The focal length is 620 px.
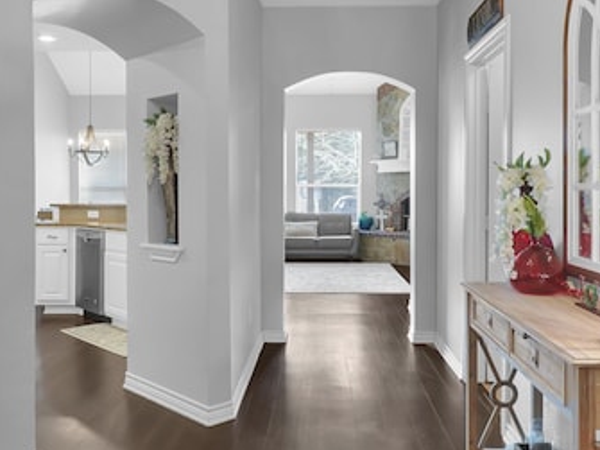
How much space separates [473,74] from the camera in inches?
160

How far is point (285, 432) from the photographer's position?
130 inches

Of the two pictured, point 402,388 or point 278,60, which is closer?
point 402,388

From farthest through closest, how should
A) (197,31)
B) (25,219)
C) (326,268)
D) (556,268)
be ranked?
1. (326,268)
2. (197,31)
3. (25,219)
4. (556,268)

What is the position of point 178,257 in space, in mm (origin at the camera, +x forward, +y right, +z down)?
(3629, -701, 185)

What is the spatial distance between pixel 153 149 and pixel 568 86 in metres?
2.38

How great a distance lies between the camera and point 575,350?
1523 mm

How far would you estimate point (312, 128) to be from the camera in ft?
36.9

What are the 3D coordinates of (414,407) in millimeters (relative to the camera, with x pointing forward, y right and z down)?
(3654, 678, 1072)

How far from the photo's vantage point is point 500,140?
151 inches

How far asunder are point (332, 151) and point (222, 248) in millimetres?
8144

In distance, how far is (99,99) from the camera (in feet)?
31.7

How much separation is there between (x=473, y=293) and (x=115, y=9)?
2.40m

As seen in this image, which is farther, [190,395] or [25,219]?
[190,395]

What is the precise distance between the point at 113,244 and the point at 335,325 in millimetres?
2185

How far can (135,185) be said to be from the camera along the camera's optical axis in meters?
3.90

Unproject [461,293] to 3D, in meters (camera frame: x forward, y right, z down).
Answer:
(4.32, 1.13, 0.48)

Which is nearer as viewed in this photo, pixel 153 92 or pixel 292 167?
pixel 153 92

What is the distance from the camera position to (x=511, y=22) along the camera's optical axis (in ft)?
10.3

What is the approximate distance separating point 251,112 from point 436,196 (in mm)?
1705

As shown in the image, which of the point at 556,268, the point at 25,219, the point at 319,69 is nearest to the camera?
the point at 556,268

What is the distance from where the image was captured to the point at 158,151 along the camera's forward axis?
12.3 feet

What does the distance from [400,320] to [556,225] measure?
141 inches
